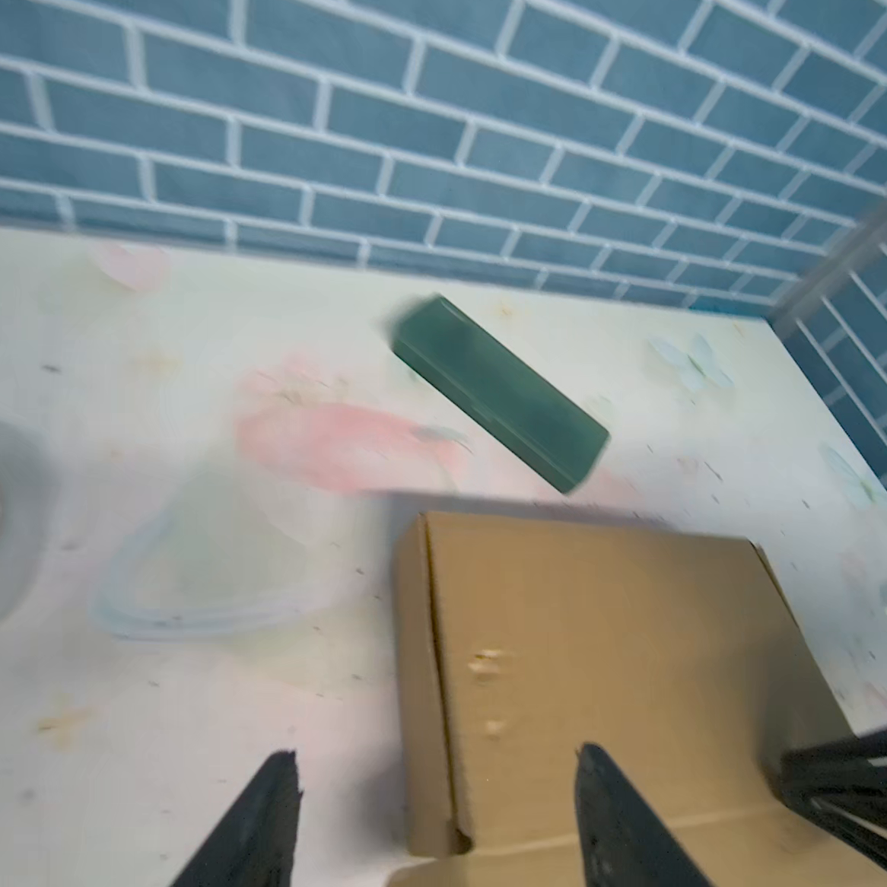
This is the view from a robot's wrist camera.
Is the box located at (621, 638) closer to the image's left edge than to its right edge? No
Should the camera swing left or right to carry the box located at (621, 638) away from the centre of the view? Left
